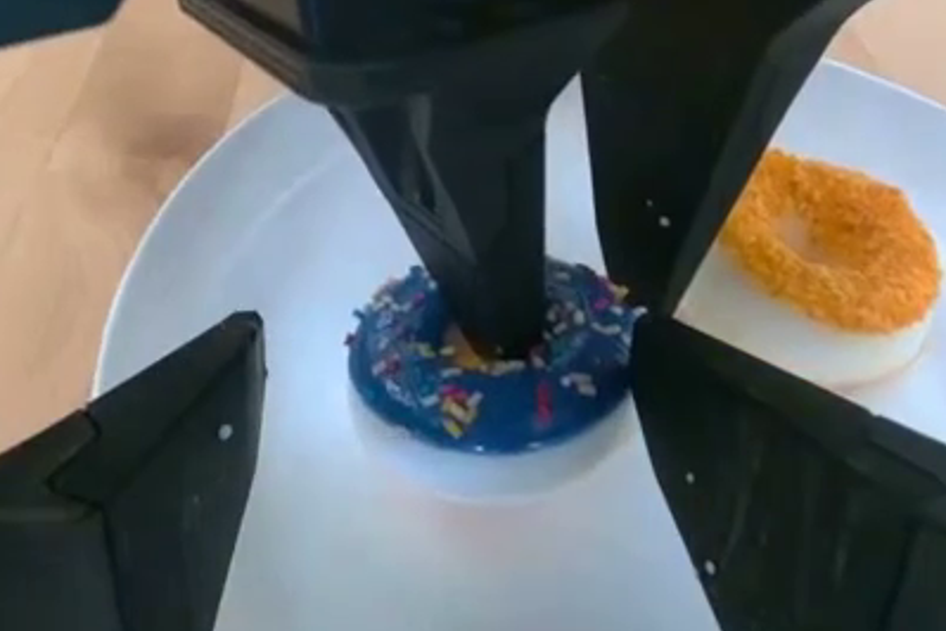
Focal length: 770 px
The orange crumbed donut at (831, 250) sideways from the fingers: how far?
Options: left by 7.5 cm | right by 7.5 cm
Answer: right by 7.5 cm
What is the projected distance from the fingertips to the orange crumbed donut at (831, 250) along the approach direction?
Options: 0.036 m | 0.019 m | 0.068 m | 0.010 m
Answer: 0.036 m
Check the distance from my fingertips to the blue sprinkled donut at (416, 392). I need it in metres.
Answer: 0.007 m
